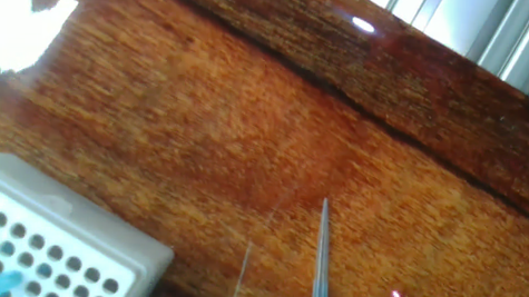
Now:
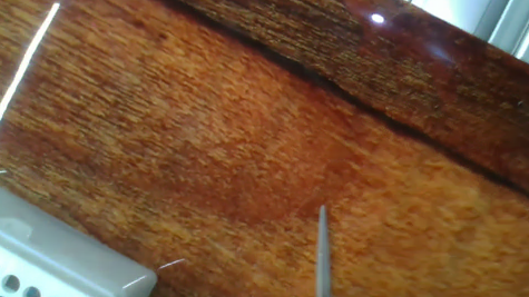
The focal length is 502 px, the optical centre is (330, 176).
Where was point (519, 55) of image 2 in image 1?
[503, 77]
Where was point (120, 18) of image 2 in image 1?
[152, 20]
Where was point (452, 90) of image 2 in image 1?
[445, 104]
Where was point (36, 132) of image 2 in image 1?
[68, 119]
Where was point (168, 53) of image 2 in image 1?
[194, 55]
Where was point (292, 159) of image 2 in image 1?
[300, 156]
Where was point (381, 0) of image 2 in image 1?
[387, 22]
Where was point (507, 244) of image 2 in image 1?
[481, 240]
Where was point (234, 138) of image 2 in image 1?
[250, 134]
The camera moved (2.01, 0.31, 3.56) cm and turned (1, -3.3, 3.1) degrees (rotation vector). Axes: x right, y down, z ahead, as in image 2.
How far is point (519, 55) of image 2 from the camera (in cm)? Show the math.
Same point in image 1: (503, 77)
Lens distortion: small
Corrected for the turn = (503, 77) rotated by (-1, 3.3, -3.1) degrees = (530, 74)
Parallax in y = 74 - 55 = 19 px
Pixels from centre = 74 - 176 = -102 px
Depth = (focal length · move down - pixels from centre · move ahead) / parallax = (502 · 0.31 - (-102) · 3.56) / 19 = (155.62 - (-363.12)) / 19 = 518.74 / 19 = 27.3 cm
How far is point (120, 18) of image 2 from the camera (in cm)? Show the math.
Same point in image 1: (152, 20)
Lens distortion: small
Corrected for the turn = (152, 20) rotated by (-1, 3.3, -3.1) degrees = (177, 41)
Parallax in x = 177 - 120 = 57 px
Pixels from centre = 177 - 330 = -153 px
Depth = (focal length · move right - pixels from centre · move ahead) / parallax = (502 · 2.01 - (-153) · 3.56) / 57 = (1009.02 - (-544.68)) / 57 = 1553.7 / 57 = 27.3 cm
